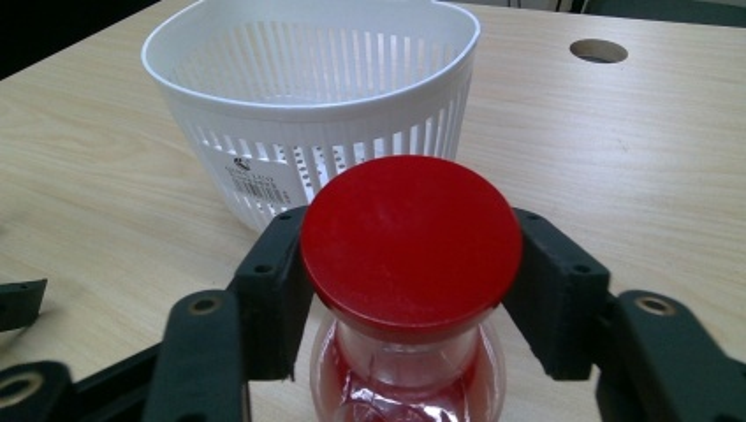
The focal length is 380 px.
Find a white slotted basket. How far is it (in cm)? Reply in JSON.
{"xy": [352, 145], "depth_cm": 14.9}
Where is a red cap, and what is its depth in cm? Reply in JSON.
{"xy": [409, 240], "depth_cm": 7.3}
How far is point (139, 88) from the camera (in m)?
0.359
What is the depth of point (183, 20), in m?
0.207
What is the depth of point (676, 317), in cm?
6.2
